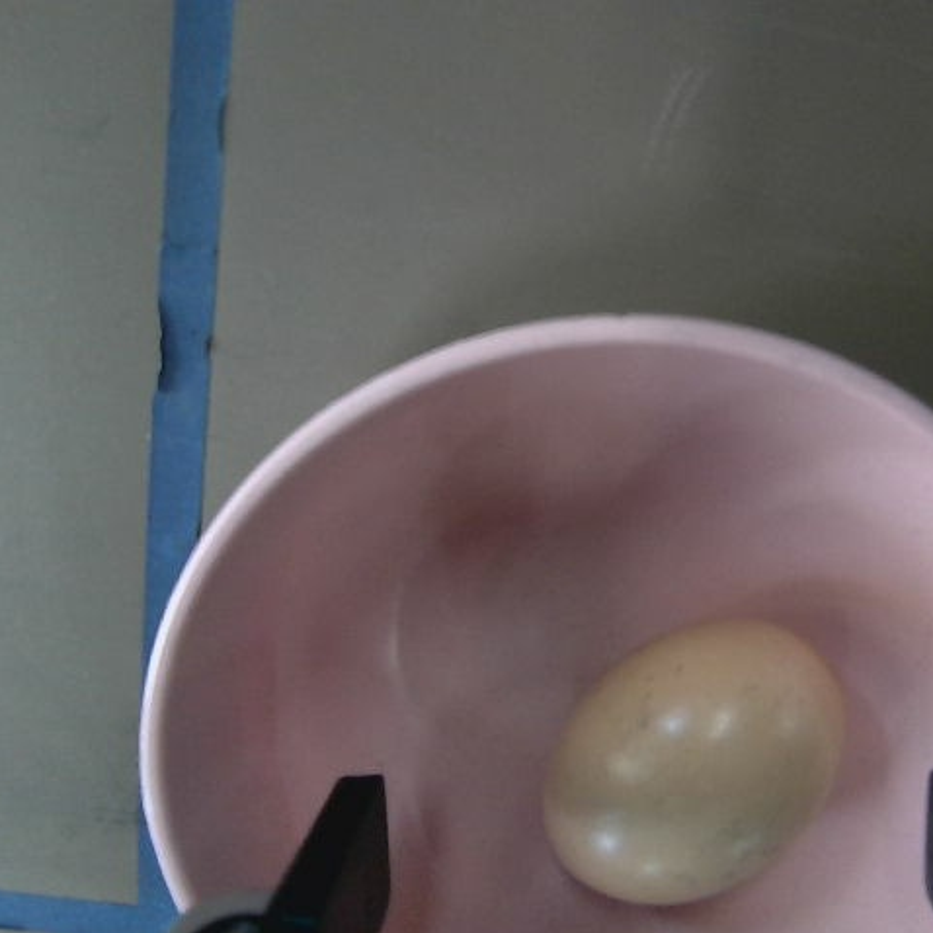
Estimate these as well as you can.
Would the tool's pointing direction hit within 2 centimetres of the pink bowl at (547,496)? no
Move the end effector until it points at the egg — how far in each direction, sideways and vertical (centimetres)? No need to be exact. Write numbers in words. one centimetre to the right; one centimetre up
